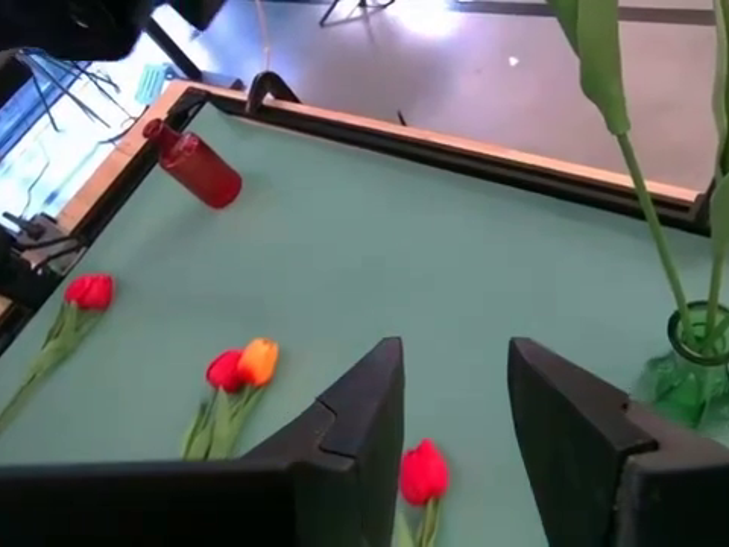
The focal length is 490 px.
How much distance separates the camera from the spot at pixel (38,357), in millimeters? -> About 676 millimeters.
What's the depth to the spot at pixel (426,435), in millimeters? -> It's about 408 millimeters away.
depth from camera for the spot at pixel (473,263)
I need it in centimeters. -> Close to 46.6 centimeters.
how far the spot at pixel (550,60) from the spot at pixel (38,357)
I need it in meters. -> Approximately 1.754 meters.
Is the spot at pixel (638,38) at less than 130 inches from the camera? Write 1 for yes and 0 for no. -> 1
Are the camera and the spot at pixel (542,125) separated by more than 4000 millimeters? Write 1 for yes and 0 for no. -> 0
